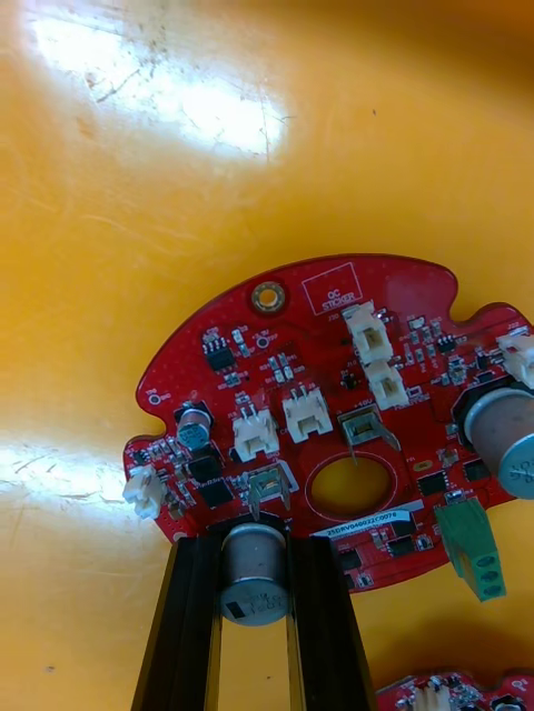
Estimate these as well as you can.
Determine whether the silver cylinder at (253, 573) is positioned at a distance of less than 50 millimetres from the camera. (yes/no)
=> No.
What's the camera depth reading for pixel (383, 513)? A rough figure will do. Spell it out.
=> One hundred four millimetres.
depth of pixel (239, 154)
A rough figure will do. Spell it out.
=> Eighty-eight millimetres.
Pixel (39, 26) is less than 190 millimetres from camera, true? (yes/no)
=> Yes.
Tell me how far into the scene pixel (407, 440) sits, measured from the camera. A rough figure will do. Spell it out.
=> Ninety-five millimetres.
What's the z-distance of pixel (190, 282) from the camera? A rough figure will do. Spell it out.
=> Ninety-five millimetres.
